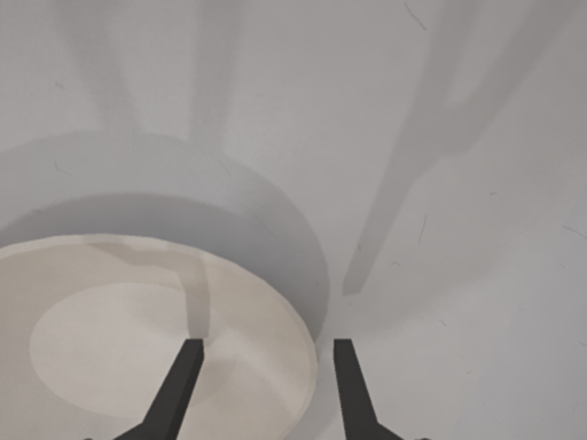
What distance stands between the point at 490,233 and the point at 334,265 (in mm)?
68

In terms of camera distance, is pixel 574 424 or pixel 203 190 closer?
pixel 203 190

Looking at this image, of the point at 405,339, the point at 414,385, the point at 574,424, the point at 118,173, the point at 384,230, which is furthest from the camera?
the point at 574,424

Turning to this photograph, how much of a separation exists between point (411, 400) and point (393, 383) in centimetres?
2.2

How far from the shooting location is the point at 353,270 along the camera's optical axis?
0.510 feet

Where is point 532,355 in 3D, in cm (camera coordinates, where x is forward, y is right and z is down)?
(20.6, 13.5, 7.6)

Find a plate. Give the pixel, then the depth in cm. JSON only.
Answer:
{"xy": [127, 334], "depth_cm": 14.9}

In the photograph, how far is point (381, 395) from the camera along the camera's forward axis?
203 mm

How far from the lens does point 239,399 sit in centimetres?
17.3

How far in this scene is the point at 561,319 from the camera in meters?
0.194

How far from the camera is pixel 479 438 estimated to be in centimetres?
24.5

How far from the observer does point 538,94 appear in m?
0.128

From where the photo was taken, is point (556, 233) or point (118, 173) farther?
point (556, 233)

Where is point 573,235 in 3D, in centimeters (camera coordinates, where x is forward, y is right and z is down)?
(16.5, 12.6, 0.7)

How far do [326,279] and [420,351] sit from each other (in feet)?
0.245

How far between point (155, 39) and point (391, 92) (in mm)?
73

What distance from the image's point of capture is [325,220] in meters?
0.141

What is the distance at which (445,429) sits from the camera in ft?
0.760
